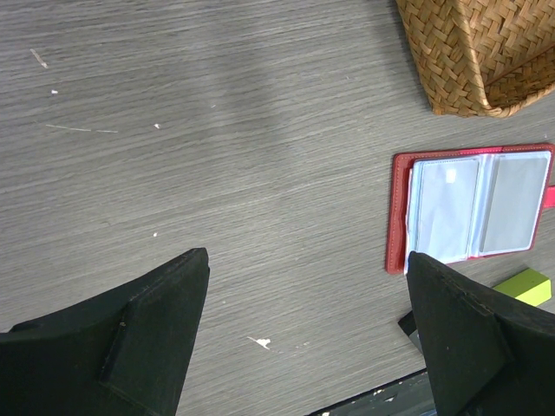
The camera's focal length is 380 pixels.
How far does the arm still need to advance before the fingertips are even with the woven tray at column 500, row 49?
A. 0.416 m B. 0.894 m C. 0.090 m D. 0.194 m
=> D
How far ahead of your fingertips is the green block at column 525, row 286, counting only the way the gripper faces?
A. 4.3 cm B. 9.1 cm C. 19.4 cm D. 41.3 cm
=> B
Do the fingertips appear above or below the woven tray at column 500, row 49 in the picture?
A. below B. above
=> A
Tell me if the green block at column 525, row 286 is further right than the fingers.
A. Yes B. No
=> A
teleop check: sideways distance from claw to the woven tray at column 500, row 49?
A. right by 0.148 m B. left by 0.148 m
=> A
